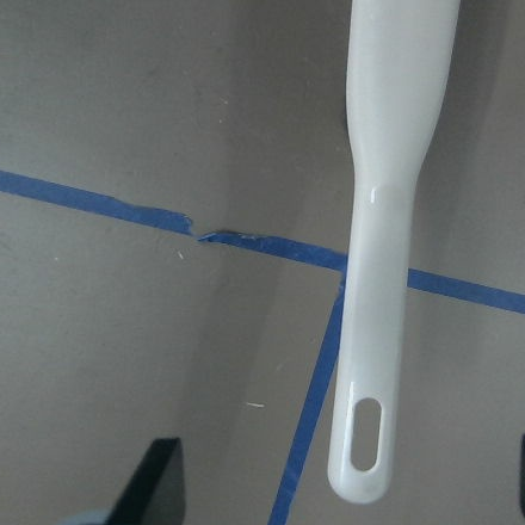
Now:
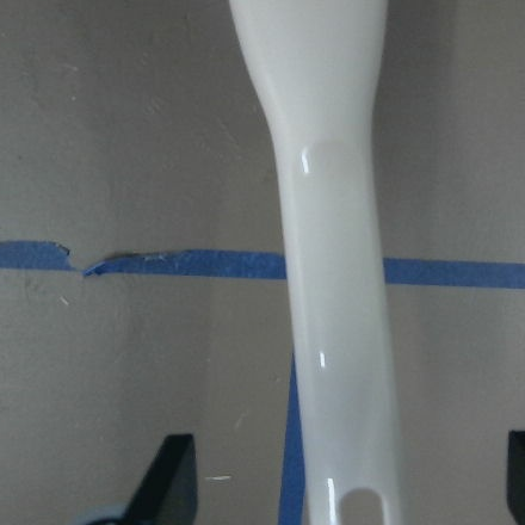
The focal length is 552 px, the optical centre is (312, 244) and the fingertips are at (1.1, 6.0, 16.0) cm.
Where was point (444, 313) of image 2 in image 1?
[441, 315]
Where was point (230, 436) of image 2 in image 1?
[271, 375]
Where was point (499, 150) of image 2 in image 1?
[500, 207]
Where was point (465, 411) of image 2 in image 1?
[445, 392]
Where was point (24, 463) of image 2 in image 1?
[123, 367]
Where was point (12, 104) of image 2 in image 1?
[179, 118]
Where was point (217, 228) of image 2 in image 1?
[294, 225]
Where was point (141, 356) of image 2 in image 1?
[223, 304]
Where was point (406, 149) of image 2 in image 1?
[435, 195]
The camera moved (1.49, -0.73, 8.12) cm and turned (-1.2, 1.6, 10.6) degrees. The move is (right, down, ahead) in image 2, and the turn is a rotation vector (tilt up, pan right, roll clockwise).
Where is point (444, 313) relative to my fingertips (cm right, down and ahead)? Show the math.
Match in image 1: (441, 315)
Lens distortion: small
Without the rotation = (441, 315) rotated by (1.2, -1.6, -10.6) degrees = (434, 280)
Shift in y = 280 - 313 = -33 px
Pixels from centre = 280 - 244 = 36 px
Depth = (focal length · move down - pixels from centre · move ahead) / shift = (552 · (-0.73) - 36 · 8.12) / (-33) = (-402.96 - 292.32) / (-33) = -695.28 / (-33) = 21.1 cm
Right of the camera = (x - centre x) · depth / focal length = (444 - 312) · 21.1 / 552 = 5.0 cm
Down from the camera = (y - centre y) · depth / focal length = (313 - 244) · 21.1 / 552 = 2.6 cm
Offset = (right, down, depth) - fingertips = (5.0, 2.6, 21.1) - (1.1, 6.0, 16.0) = (3.9, -3.4, 5.1) cm
Would the fingertips close on that exact spot? no
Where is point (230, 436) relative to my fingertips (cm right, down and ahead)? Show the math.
Match in image 1: (271, 375)
Lens distortion: small
Without the rotation = (271, 375) rotated by (1.2, -1.6, -10.6) degrees = (279, 370)
Shift in y = 370 - 436 = -66 px
Pixels from centre = 370 - 244 = 126 px
Depth = (focal length · move down - pixels from centre · move ahead) / shift = (552 · (-0.73) - 126 · 8.12) / (-66) = (-402.96 - 1023.12) / (-66) = -1426.08 / (-66) = 21.6 cm
Right of the camera = (x - centre x) · depth / focal length = (230 - 312) · 21.6 / 552 = -3.2 cm
Down from the camera = (y - centre y) · depth / focal length = (436 - 244) · 21.6 / 552 = 7.5 cm
Offset = (right, down, depth) - fingertips = (-3.2, 7.5, 21.6) - (1.1, 6.0, 16.0) = (-4.3, 1.5, 5.6) cm
Would the fingertips close on that exact spot? no
